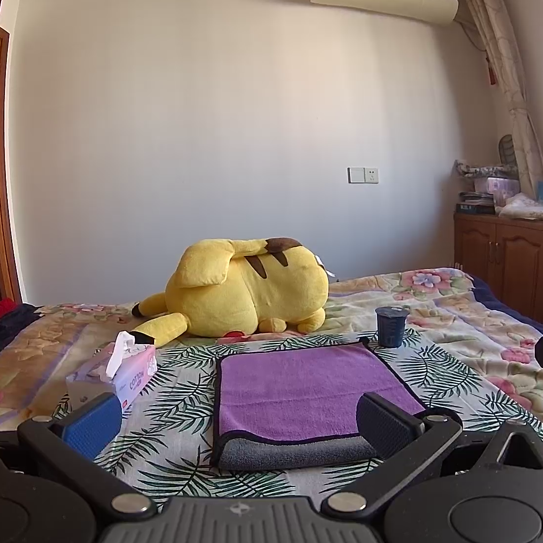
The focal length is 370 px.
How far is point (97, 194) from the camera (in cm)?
169.9
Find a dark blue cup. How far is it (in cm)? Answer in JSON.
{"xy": [390, 327], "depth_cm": 64.4}
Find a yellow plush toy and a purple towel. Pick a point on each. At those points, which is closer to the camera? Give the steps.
Yellow plush toy: at (243, 289), depth ≈ 81.5 cm
Purple towel: at (307, 388), depth ≈ 52.6 cm
Comparison: 52.6 < 81.5
Closer: purple towel
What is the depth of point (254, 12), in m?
1.45
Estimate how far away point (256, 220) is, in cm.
178.3
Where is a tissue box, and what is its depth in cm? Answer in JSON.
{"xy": [120, 374], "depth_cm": 49.0}
